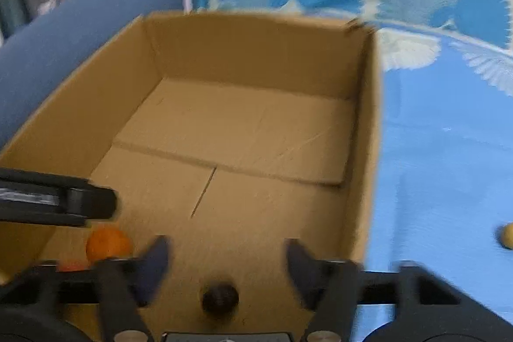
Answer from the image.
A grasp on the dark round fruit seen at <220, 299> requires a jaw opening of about 2.8 centimetres.
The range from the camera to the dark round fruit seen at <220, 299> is 22.0 centimetres.
